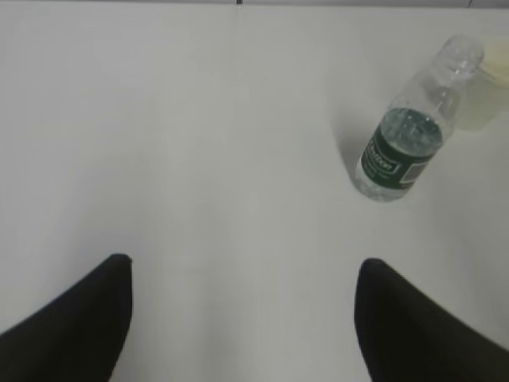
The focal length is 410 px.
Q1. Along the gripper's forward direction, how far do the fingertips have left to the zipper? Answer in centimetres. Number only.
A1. Not visible.

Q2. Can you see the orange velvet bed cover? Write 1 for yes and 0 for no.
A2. 0

Q3. Point to a bottle, then give the depth in centimetres.
A3. column 404, row 142, 35.7 cm

